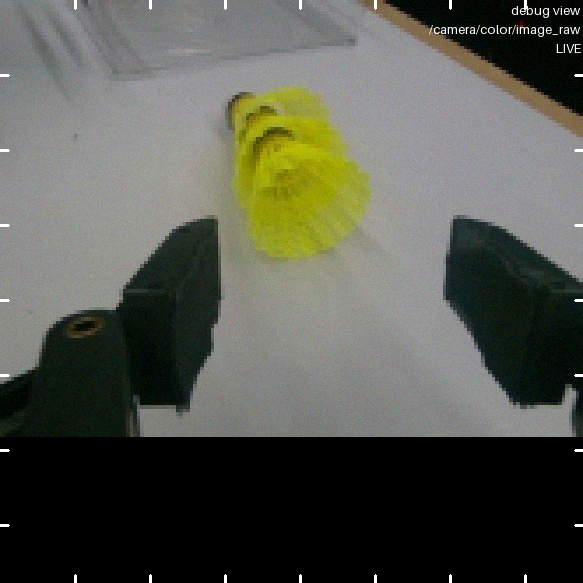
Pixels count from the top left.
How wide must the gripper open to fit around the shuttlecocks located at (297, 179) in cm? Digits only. 6.8
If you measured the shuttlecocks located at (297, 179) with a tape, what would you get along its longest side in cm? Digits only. 9.7
